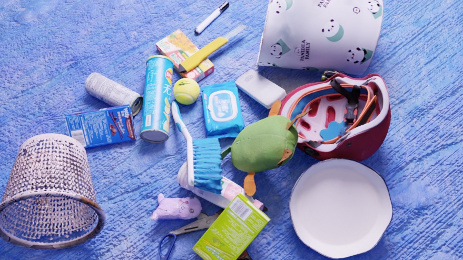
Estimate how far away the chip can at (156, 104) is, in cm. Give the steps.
Edges: (161, 55), (153, 142)
True size parallel to the image plane ≈ 21.5 cm
Apparent size = √((161 - 153)² + (142 - 55)²) = 87 px
Focal length ≈ 480 px
Distance from the camera = focal length × true size / apparent size = 480 × 21.5 / 87 = 118.6 cm
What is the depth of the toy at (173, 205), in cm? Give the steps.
Edges: (153, 211), (201, 210)
True size parallel to the image plane ≈ 10.6 cm
Apparent size = √((201 - 153)² + (211 - 210)²) = 48 px
Distance from the camera = focal length × true size / apparent size = 480 × 10.6 / 48 = 106.0 cm
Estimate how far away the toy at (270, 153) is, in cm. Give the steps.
Edges: (308, 110), (246, 195)
True size parallel to the image plane ≈ 22.3 cm
Apparent size = √((308 - 246)² + (195 - 110)²) = 105 px
Distance from the camera = focal length × true size / apparent size = 480 × 22.3 / 105 = 101.9 cm
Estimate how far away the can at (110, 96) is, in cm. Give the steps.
Edges: (86, 79), (141, 108)
True size parallel to the image plane ≈ 15.5 cm
Apparent size = √((141 - 86)² + (108 - 79)²) = 62 px
Distance from the camera = focal length × true size / apparent size = 480 × 15.5 / 62 = 120.0 cm
